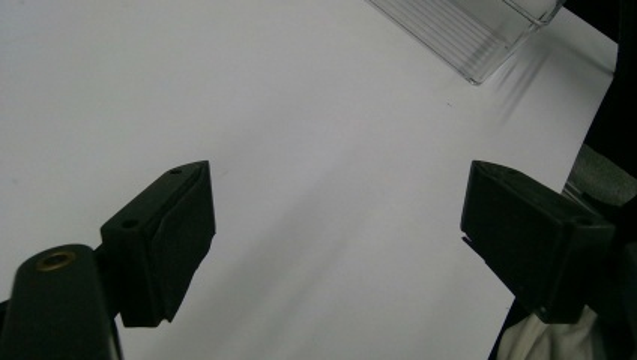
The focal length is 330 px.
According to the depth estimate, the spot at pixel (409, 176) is 24.4 cm from the camera.
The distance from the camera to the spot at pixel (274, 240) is 19.8 cm.
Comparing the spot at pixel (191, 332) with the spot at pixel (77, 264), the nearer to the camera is the spot at pixel (77, 264).
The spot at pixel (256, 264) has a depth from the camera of 18.9 cm.
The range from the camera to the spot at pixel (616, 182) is 127.2 cm.
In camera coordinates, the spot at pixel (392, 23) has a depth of 31.8 cm.
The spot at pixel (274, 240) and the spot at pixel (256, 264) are 1.8 cm apart.
